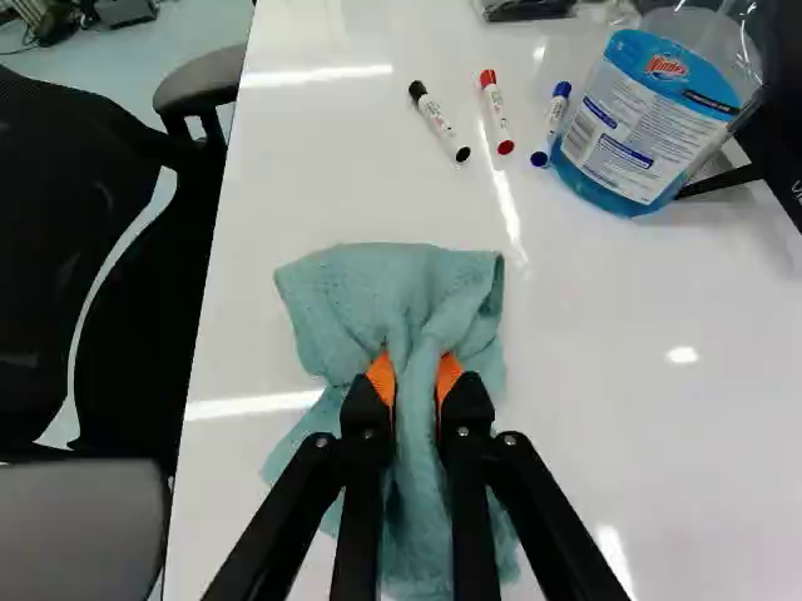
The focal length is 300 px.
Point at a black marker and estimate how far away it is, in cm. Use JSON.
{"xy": [440, 122], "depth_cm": 30.2}
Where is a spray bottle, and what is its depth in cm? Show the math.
Pixel: (645, 119)
Edges: (600, 58), (713, 155)
Apparent size = sqrt((713 - 600)**2 + (155 - 58)**2) = 149 px
Real size ~ 10.4 cm
Distance = focal length * real size / apparent size = 300 * 10.4 / 149 = 20.9 cm
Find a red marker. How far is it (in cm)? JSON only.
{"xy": [498, 113], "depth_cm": 30.5}
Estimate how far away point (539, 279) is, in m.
0.244
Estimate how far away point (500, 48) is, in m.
0.374
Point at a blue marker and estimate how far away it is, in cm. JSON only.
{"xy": [552, 122], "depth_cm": 29.7}
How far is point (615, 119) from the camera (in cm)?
21.5
